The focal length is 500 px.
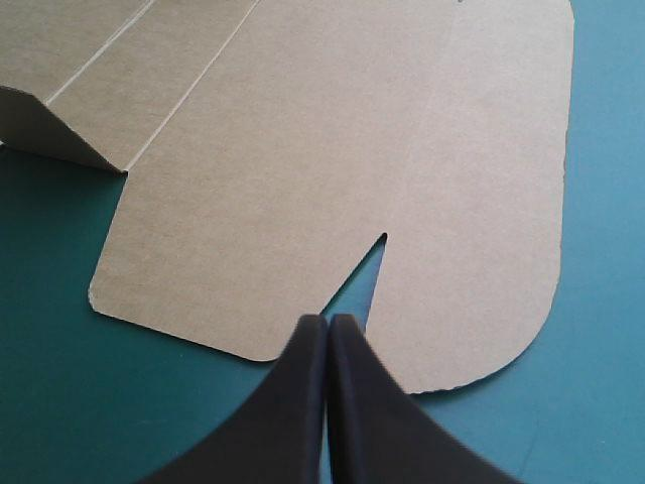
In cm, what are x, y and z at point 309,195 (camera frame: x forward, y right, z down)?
(31.2, -0.7, -1.5)

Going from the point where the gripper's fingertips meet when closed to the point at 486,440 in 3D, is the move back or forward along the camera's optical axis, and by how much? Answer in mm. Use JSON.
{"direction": "forward", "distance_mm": 108}

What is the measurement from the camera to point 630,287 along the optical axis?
10.97 inches

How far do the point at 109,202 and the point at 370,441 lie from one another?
282 mm

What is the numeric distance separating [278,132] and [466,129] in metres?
0.132

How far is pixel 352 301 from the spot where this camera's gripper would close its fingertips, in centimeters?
15.0

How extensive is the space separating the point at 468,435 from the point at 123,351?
0.569ft

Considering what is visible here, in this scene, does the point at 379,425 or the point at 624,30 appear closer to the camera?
the point at 379,425

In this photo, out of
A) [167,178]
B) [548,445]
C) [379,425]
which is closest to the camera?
[379,425]

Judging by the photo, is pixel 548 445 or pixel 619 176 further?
pixel 619 176

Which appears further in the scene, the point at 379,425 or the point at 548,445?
the point at 548,445

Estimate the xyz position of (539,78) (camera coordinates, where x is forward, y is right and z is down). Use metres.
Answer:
(0.387, 0.168, -0.108)

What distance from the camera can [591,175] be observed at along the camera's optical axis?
0.329 m

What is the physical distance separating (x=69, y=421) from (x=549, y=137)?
1.105ft

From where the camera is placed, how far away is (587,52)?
0.407m

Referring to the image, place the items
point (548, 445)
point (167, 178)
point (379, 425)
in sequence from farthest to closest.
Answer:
point (167, 178) > point (548, 445) > point (379, 425)

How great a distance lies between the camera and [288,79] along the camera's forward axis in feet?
1.253

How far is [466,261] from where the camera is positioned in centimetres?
28.5

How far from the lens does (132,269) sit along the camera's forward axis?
0.914ft

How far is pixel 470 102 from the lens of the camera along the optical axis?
1.219ft

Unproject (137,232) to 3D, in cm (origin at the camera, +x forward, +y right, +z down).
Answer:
(29.3, -10.8, 0.8)

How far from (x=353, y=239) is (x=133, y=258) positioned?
12.6cm

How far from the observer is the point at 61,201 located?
31.2cm

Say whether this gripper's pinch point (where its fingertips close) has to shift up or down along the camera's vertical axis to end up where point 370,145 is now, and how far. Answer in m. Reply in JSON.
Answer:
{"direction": "up", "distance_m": 0.082}

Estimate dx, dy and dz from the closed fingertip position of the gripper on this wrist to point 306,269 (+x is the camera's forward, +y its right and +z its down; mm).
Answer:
(158, -10, -3)

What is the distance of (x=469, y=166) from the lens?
0.329m

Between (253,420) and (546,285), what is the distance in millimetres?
244
